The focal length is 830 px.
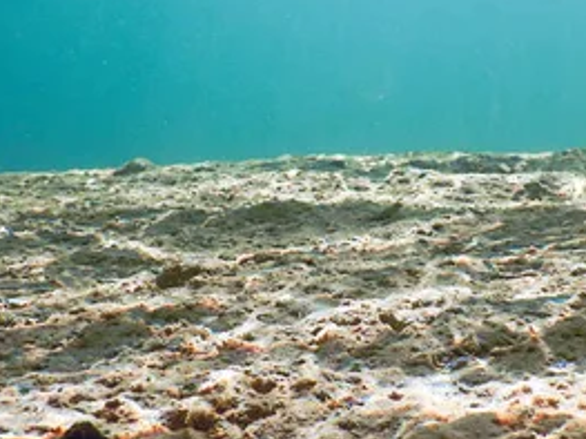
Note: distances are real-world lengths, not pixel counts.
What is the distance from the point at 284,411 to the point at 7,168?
4085 centimetres

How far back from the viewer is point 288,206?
6428 millimetres

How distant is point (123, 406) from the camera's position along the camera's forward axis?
3170mm

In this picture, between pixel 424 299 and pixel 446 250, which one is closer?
pixel 424 299

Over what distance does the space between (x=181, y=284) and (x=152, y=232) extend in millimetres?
1370

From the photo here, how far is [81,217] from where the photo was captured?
6.50 metres

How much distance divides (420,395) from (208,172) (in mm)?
6121

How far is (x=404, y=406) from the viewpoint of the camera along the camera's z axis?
2989mm

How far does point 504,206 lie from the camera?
19.9ft

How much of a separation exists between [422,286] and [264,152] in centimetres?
5189

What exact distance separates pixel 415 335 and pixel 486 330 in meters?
0.31

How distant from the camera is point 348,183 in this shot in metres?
7.49

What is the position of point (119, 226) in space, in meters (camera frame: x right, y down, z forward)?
(-1.28, 0.05, 6.17)

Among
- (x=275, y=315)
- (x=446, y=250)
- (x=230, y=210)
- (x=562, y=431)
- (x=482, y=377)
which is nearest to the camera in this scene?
(x=562, y=431)

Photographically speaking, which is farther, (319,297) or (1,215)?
(1,215)

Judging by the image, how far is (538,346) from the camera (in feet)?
11.3

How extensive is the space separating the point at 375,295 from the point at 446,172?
4031 millimetres

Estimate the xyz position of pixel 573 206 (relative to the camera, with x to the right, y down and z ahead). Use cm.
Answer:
(200, -10, 580)

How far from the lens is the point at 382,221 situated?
19.4 ft

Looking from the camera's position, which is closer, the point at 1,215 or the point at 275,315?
the point at 275,315

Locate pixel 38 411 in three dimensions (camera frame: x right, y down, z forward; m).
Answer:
(-0.95, 0.72, 3.18)

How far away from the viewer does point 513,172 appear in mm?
7980

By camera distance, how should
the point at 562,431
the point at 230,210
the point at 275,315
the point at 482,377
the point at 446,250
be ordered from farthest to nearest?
the point at 230,210 → the point at 446,250 → the point at 275,315 → the point at 482,377 → the point at 562,431
